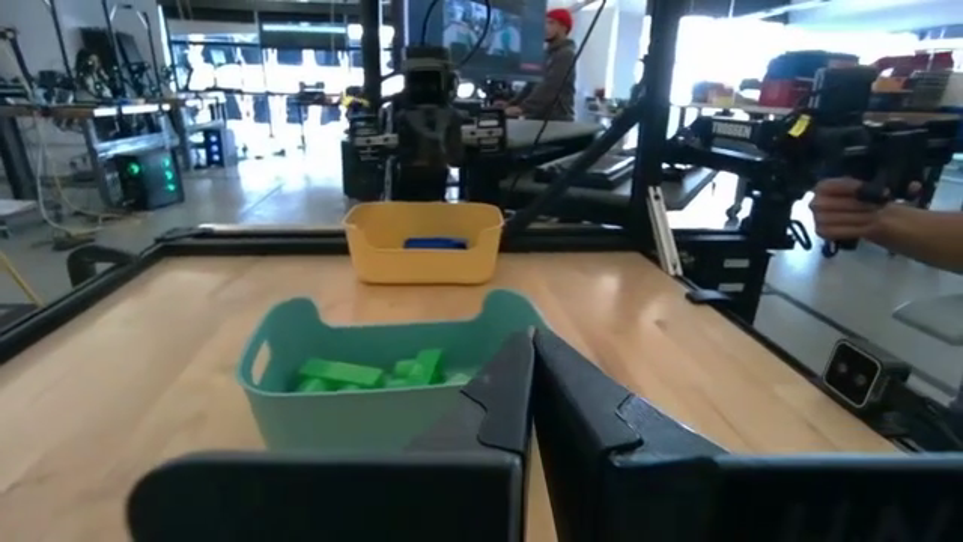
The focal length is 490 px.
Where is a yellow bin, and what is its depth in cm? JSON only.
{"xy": [382, 223], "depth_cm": 68.6}
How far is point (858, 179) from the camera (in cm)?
49.9
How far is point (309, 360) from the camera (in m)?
0.38
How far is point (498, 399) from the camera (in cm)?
7.3
